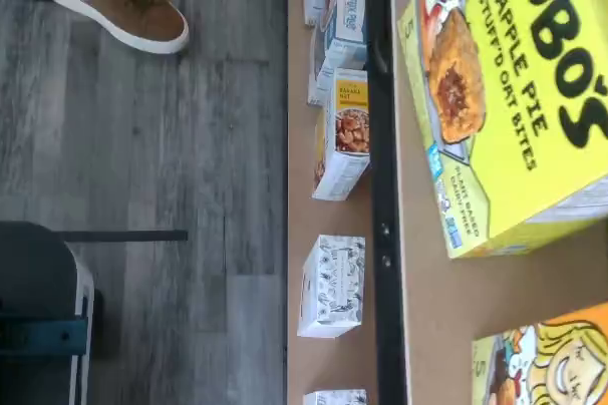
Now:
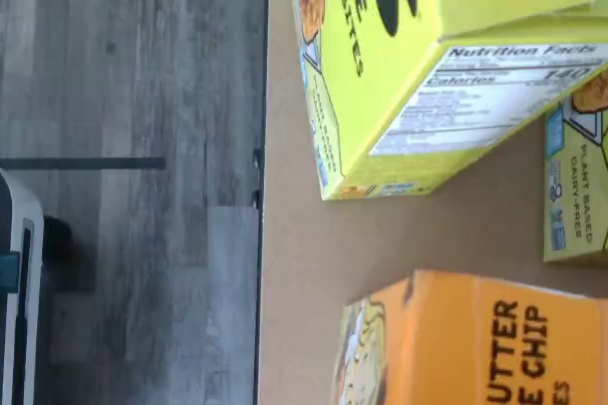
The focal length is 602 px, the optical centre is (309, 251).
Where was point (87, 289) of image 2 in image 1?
[112, 355]
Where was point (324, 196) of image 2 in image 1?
[452, 256]
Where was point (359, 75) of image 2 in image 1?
[530, 169]
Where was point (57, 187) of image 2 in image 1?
[84, 259]
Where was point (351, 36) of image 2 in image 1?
[522, 144]
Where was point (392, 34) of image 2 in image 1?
[580, 147]
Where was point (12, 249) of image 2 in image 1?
[76, 314]
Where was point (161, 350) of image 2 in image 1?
out of view
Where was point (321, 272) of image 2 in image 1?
[452, 314]
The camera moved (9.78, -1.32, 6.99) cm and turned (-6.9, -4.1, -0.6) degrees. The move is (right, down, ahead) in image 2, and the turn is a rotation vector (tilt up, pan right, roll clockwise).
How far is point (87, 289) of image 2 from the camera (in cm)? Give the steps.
In image 1: (112, 355)
Lens distortion: small
With the camera's turn undone = (112, 355) rotated by (6.9, 4.1, 0.6) degrees = (160, 278)
Disparity in x = 160 - 87 = 73 px
Pixels from centre = 160 - 309 = -149 px
Depth = (focal length * move right - pixels from centre * move ahead) / disparity = (602 * 9.78 - (-149) * 6.99) / 73 = (5887.56 - (-1041.51)) / 73 = 6929.07 / 73 = 94.9 cm
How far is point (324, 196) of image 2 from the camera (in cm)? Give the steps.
In image 1: (452, 256)
Lens distortion: small
With the camera's turn undone = (452, 256) rotated by (6.9, 4.1, 0.6) degrees = (500, 184)
Disparity in x = 500 - 324 = 176 px
Pixels from centre = 500 - 309 = 191 px
Depth = (focal length * move right - pixels from centre * move ahead) / disparity = (602 * 9.78 - 191 * 6.99) / 176 = (5887.56 - 1335.09) / 176 = 4552.47 / 176 = 25.9 cm
